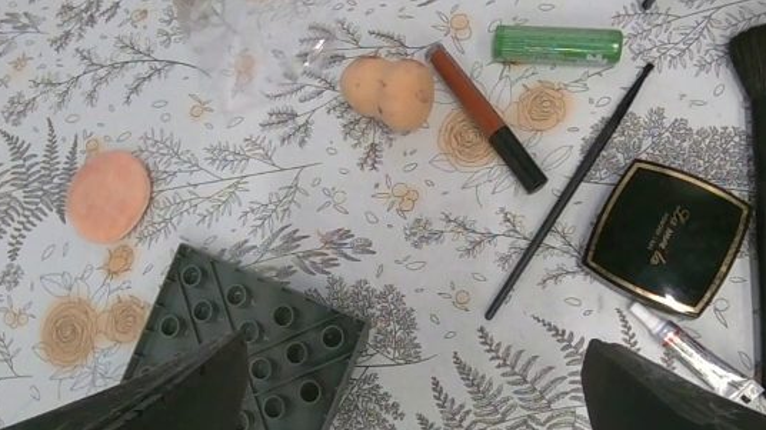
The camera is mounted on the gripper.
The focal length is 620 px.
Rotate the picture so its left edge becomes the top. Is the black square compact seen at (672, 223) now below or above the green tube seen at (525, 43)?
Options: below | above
below
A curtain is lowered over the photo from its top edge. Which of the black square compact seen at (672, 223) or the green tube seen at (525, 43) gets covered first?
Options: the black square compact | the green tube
the green tube
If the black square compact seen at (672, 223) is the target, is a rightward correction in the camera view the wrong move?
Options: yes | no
no
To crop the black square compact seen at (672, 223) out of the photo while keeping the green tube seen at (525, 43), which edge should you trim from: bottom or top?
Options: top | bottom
bottom
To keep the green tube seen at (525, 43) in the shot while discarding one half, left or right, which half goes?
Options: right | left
left
